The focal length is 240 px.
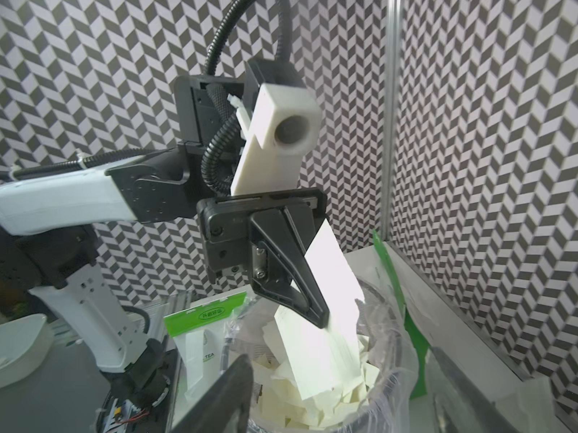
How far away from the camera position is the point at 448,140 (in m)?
0.53

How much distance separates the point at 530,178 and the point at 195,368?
0.64 metres

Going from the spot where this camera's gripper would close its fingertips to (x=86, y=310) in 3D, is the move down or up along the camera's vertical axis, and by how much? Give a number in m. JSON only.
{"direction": "down", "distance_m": 0.084}

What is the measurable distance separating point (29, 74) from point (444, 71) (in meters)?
0.86

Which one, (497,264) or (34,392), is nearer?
(497,264)

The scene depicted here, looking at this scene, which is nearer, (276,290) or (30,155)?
(276,290)

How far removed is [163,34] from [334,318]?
67.1cm

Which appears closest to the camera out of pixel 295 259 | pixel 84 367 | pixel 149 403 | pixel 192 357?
pixel 295 259

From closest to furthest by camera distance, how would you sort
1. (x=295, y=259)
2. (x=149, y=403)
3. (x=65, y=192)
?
(x=295, y=259) → (x=65, y=192) → (x=149, y=403)

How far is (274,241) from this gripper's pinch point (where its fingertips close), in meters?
0.08

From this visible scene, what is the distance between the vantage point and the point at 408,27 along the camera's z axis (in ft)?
1.93

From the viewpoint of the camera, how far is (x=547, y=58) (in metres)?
0.32

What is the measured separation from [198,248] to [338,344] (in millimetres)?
717

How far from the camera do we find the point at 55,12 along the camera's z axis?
1.738ft

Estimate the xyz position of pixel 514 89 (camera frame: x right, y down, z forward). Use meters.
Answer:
(0.384, -0.203, 0.372)

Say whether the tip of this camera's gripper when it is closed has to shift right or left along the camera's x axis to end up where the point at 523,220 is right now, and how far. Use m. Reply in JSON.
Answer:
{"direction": "right", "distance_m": 0.409}

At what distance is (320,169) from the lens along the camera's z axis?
2.540 ft

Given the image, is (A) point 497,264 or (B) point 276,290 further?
(A) point 497,264

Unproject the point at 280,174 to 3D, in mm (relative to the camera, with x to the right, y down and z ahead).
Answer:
(-5, -29, 186)

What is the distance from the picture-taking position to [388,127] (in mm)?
739

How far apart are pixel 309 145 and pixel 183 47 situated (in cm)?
58.9

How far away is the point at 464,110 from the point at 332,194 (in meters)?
0.43

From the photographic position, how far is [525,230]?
39.0cm

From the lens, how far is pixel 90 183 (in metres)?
0.29

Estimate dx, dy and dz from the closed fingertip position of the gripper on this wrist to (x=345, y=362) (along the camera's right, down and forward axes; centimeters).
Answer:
(1.5, 2.2, 3.8)

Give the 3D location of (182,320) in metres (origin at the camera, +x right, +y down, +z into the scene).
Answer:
(-0.172, 0.162, 0.420)

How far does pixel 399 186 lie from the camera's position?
0.74m
